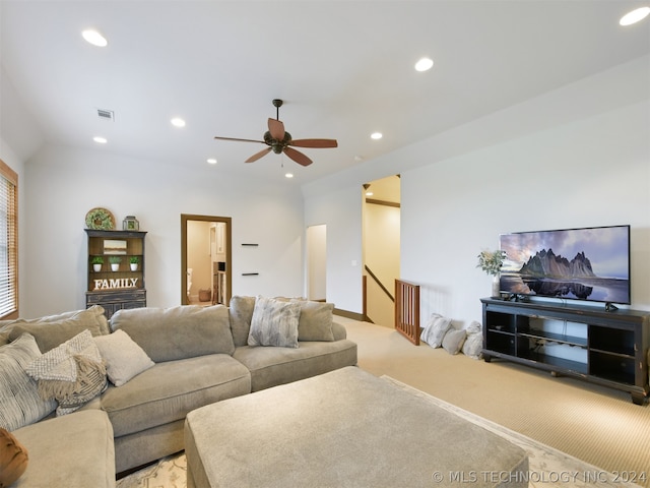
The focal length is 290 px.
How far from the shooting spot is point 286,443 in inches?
54.0

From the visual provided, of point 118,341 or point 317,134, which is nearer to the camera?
point 118,341

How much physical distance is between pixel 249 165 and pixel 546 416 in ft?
18.6

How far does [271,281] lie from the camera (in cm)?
724

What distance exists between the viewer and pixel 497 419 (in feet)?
8.01

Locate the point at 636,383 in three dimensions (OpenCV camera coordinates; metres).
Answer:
(2.80, 1.26, 2.65)

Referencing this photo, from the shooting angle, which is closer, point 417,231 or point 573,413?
point 573,413

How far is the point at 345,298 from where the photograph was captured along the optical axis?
21.4ft

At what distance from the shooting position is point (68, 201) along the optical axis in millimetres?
5004

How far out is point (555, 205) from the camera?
354 centimetres

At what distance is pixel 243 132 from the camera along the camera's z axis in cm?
423

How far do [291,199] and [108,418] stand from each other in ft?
20.6

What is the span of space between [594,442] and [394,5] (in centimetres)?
346

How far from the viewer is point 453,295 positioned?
4.59 meters

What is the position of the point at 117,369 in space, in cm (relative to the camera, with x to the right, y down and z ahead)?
(-142, 86, 201)

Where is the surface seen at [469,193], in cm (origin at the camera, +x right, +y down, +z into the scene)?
(218, -76, 442)

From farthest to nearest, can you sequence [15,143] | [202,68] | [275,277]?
[275,277] → [15,143] → [202,68]

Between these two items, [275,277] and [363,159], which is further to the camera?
[275,277]

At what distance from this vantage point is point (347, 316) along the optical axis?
6434mm

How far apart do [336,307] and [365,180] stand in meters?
2.90

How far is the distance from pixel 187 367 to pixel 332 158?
13.7ft

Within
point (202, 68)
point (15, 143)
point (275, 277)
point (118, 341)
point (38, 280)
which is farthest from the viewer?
point (275, 277)

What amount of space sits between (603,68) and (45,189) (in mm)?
7520
